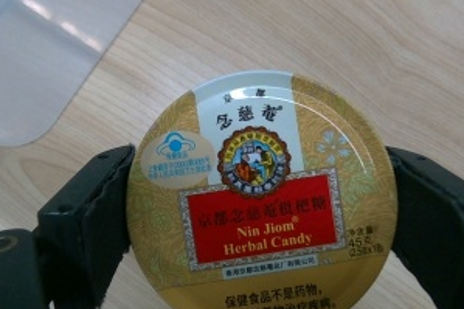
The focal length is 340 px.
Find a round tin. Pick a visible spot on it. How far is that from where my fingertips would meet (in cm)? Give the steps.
Where the fingertips would meet: at (252, 163), depth ≈ 11.2 cm
Round tin: at (261, 213), depth ≈ 7.7 cm
Forward = object depth - fingertip depth = 7.7 - 11.2 = -3.5 cm
Right of the fingertips ≈ -0.1 cm
Down from the fingertips ≈ 0.9 cm
Total distance = √(forward² + right² + down²) = √((-3.5)² + (-0.1)² + 0.9²) = 3.6 cm
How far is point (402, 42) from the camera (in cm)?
21.9
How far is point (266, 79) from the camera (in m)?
0.078
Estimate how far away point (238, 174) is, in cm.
7.7
